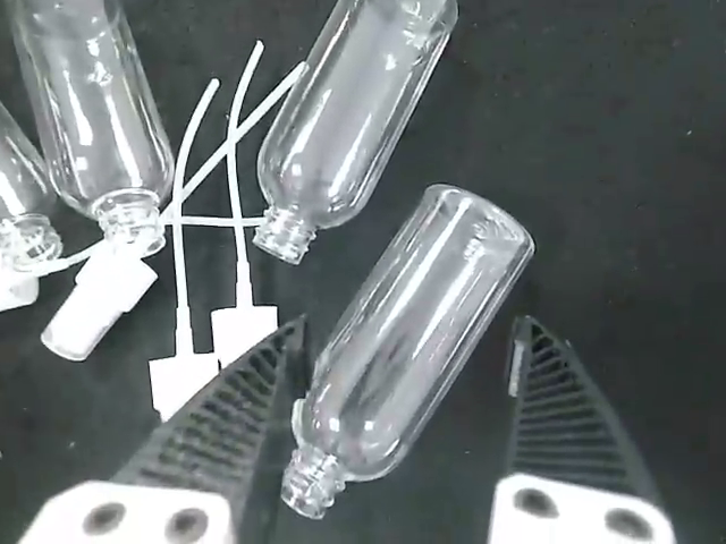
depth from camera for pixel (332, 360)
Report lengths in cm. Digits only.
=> 15.9
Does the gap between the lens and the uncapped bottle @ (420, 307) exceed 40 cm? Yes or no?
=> No.
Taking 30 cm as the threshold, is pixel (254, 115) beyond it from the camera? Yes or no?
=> No.
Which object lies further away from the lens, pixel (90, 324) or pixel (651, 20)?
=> pixel (651, 20)
